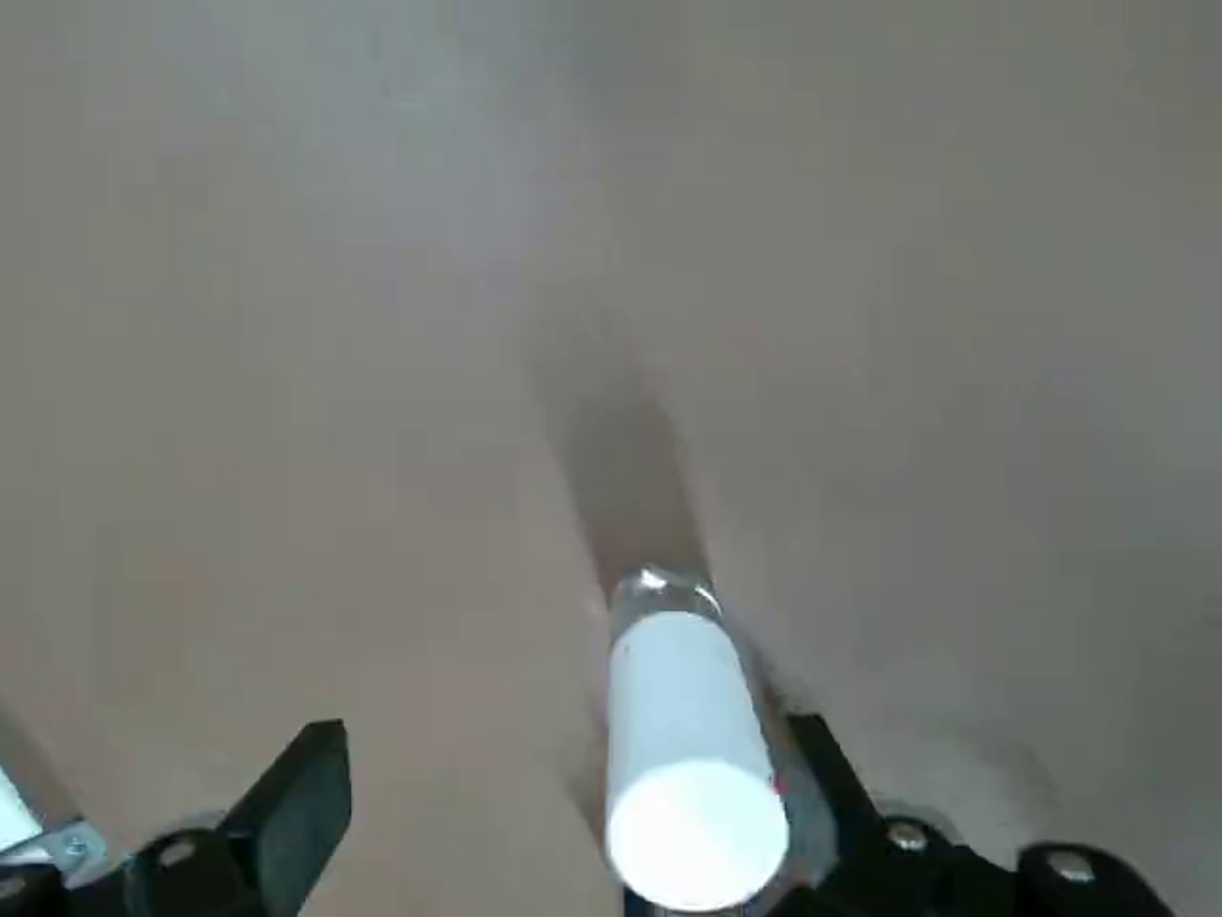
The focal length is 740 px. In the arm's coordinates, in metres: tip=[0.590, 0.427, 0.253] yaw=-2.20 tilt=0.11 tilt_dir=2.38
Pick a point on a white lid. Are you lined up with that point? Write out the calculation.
White lid: pixel (697, 830)
Going straight down, the gripper lands at: (605, 461)
Gap right in the image ~ 0.033 m
Gap up in the image ~ -0.076 m
Image right, in the arm's axes = (cos(yaw), sin(yaw)) = (cos(-2.20), sin(-2.20)) = (-0.589, -0.808)
Image up, in the arm's axes = (-sin(yaw), cos(yaw)) = (0.808, -0.589)
Move = gap right * image right + gap up * image up = 0.033 * (-0.589, -0.808) + (-0.076) * (0.808, -0.589) = (-0.081, 0.018) m
Goal = tip + move = (0.590, 0.427) + (-0.081, 0.018) = (0.509, 0.445) m
Distance to move = sqrt((-0.081)**2 + 0.018**2) = 0.083 m
Lined up (within 0.02 m)? 0.083 >= 0.02, so no
